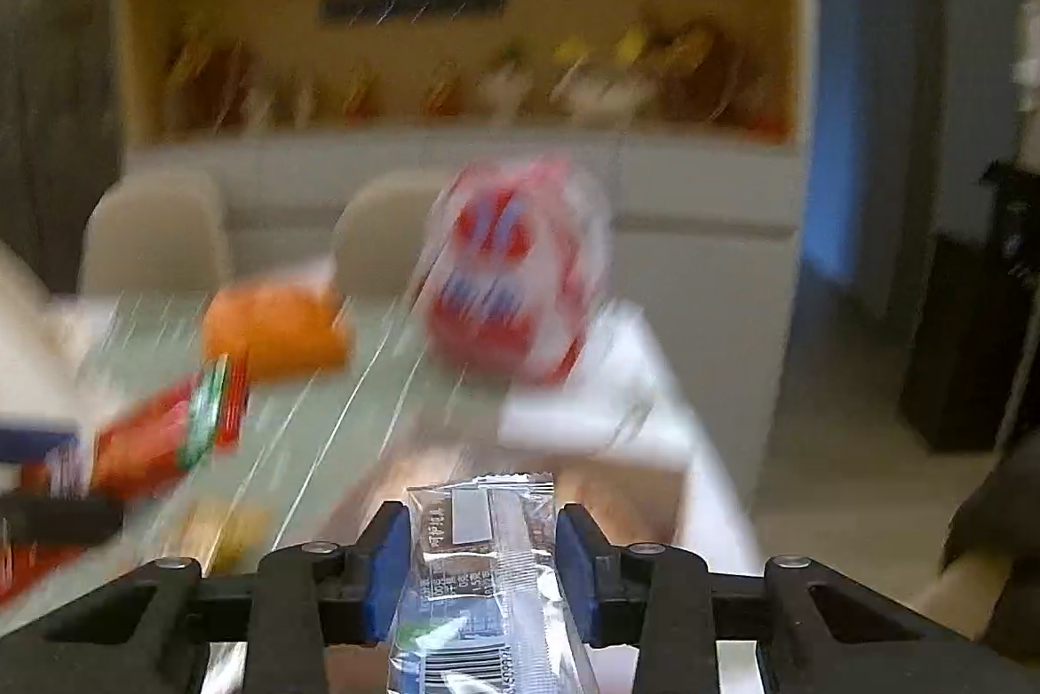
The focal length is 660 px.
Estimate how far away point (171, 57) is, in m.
1.566
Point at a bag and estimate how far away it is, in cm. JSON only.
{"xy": [514, 264], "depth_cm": 61.3}
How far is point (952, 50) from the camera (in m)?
2.086
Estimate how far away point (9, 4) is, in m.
1.365
